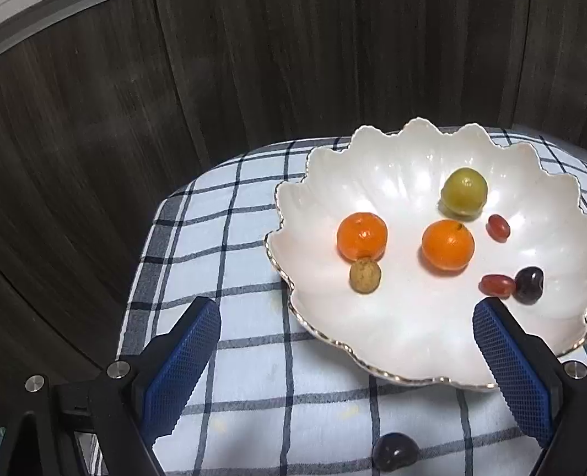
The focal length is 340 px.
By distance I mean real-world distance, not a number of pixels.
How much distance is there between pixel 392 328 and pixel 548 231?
17.9 cm

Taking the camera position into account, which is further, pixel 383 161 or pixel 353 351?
pixel 383 161

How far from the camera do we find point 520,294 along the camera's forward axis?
22.7cm

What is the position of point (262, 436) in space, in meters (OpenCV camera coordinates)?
(-0.026, 0.138, 0.208)

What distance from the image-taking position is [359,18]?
0.63 metres

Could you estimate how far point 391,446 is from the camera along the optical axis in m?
0.17

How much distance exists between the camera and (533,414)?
57mm

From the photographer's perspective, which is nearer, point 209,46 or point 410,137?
point 410,137

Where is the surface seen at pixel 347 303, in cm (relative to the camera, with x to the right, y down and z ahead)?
(4.2, 5.2, 26.4)

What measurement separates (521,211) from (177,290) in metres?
0.35

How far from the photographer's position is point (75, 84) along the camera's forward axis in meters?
0.36

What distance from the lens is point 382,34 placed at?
2.013 feet

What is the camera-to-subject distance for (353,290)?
27.4cm

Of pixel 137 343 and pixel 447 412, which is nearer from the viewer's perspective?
pixel 447 412

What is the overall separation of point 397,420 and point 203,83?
1.726 feet

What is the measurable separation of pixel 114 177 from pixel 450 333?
1.614ft

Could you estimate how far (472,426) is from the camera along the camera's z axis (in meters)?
0.18
